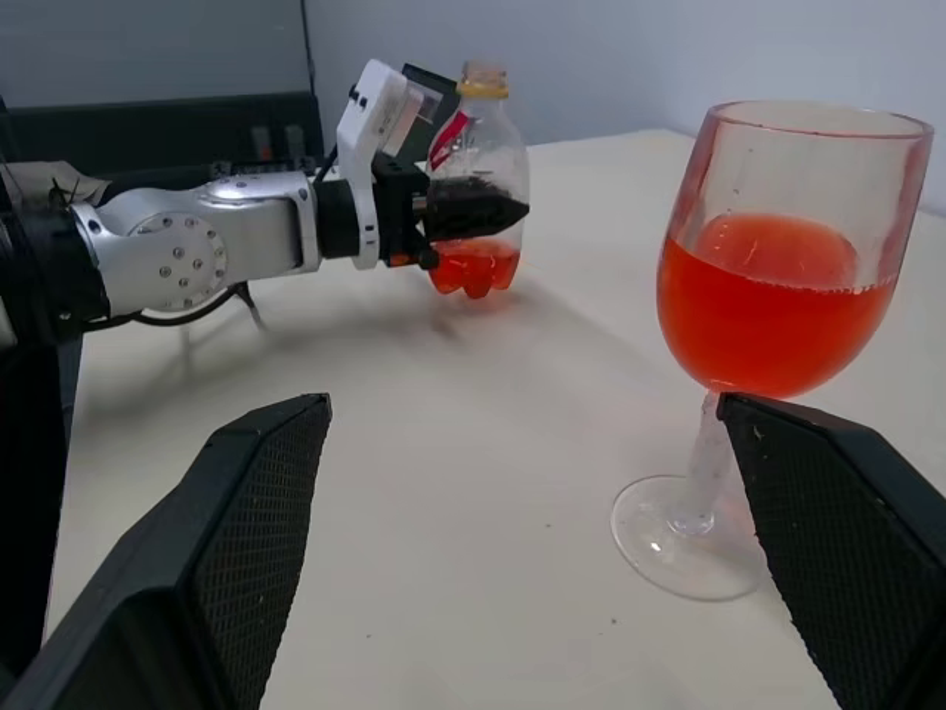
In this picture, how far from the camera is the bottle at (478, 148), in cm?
~36.3 centimeters
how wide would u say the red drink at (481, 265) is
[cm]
~5.5 centimeters
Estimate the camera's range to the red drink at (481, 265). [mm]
~402 millimeters
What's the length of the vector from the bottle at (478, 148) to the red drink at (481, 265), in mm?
~78 millimeters
